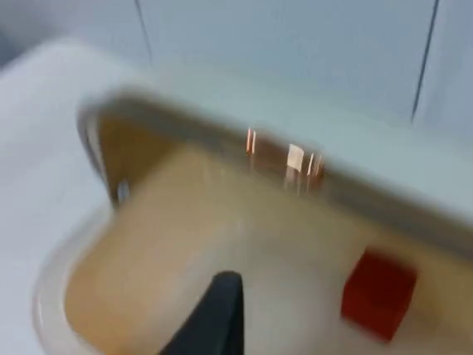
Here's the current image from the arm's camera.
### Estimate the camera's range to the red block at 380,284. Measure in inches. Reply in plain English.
Measured from the camera, the red block at 380,284 is 16.9 in away.

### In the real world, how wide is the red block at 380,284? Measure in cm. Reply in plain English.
The red block at 380,284 is roughly 5.4 cm across.

